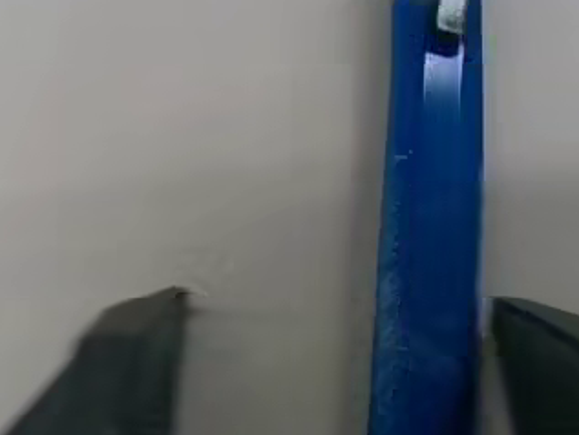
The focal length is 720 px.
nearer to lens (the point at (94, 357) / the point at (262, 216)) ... The point at (94, 357).
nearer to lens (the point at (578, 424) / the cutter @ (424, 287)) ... The point at (578, 424).
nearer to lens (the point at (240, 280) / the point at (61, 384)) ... The point at (61, 384).
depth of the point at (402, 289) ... 9.4 cm.
